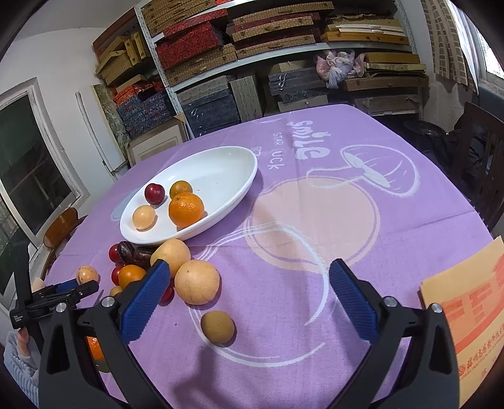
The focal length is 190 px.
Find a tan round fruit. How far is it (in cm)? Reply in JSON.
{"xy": [197, 278], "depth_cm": 16.0}
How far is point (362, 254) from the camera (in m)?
0.16
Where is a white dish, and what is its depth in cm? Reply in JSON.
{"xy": [221, 173], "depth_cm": 35.1}
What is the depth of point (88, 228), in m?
0.42
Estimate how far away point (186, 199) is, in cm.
23.6
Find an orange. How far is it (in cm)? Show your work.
Position in the image: (186, 209)
Opposite edges: (169, 217), (201, 200)
Span in pixels = √((201 - 169)² + (217 - 200)²) = 36 px
Physical span ≈ 4.7 cm
Distance = focal length × physical span / span in pixels = 190 × 4.7 / 36 = 24.8 cm
